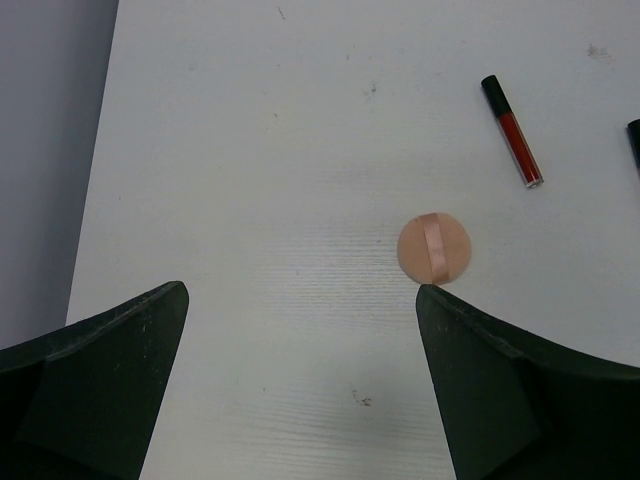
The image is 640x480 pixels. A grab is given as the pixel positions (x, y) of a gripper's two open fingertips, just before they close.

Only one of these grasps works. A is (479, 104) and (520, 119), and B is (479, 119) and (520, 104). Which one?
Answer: B

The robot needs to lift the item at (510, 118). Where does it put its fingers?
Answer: [[489, 139], [530, 125]]

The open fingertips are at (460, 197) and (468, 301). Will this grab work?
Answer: No

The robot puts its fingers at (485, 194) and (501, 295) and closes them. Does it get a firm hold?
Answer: No

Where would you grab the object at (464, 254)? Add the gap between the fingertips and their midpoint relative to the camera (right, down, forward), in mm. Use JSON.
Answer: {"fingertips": [[430, 200], [436, 299]], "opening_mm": 83, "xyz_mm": [96, 2, 319]}

